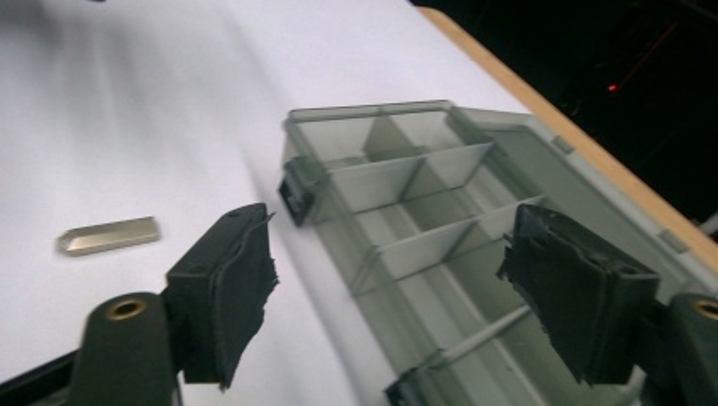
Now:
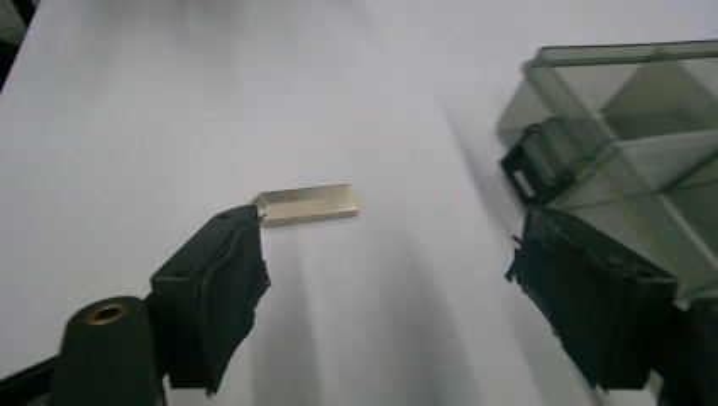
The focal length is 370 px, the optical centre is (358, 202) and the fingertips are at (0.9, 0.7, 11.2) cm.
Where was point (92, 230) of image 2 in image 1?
out of view
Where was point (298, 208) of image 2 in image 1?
[107, 238]
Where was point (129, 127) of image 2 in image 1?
out of view
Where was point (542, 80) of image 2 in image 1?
[293, 132]
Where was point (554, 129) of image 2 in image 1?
[298, 165]
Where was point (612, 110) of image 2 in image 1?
[368, 150]
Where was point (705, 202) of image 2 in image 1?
[430, 209]
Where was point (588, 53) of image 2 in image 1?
[328, 112]
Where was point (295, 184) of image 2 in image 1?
[103, 220]
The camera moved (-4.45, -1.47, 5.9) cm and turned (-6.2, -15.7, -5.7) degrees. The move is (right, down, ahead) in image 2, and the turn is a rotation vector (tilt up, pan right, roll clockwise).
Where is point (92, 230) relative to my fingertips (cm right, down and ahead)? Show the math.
In image 1: out of view, so can't triangulate
Estimated depth ≈ 12.3 cm
Right of the camera = (x - centre x) * depth / focal length = (92 - 358) * 12.3 / 370 = -8.8 cm
Down from the camera = (y - centre y) * depth / focal length = (230 - 202) * 12.3 / 370 = 0.9 cm
Offset = (right, down, depth) - fingertips = (-8.8, 0.9, 12.3) - (0.9, 0.7, 11.2) = (-9.7, 0.2, 1.1) cm
Is that point where the fingertips would close? no
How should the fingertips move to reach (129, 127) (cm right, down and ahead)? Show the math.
In image 1: out of view, so can't triangulate
Estimated depth ≈ 14.9 cm
Right of the camera = (x - centre x) * depth / focal length = (129 - 358) * 14.9 / 370 = -9.2 cm
Down from the camera = (y - centre y) * depth / focal length = (127 - 202) * 14.9 / 370 = -3.0 cm
Offset = (right, down, depth) - fingertips = (-9.2, -3.0, 14.9) - (0.9, 0.7, 11.2) = (-10.1, -3.7, 3.7) cm
Is that point where the fingertips would close? no
